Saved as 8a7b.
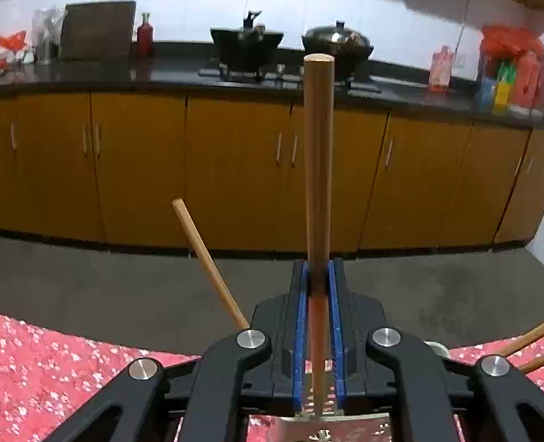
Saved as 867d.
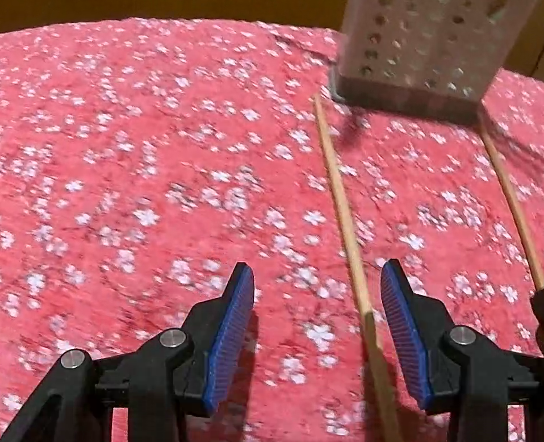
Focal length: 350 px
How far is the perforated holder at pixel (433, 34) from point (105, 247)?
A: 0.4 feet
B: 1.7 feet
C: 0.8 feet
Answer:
C
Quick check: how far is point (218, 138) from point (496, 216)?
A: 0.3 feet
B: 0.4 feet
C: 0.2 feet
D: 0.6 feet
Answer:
D
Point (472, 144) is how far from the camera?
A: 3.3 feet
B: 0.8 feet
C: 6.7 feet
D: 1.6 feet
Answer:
B
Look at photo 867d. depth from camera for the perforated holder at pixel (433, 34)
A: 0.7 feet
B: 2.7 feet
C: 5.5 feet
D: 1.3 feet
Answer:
A
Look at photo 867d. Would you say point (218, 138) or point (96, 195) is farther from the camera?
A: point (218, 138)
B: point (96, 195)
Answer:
A
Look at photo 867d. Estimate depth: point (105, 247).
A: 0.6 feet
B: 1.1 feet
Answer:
A
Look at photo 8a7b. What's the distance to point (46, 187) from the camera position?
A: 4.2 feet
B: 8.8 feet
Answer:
A
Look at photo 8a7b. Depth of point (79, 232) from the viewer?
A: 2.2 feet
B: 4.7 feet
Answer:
B
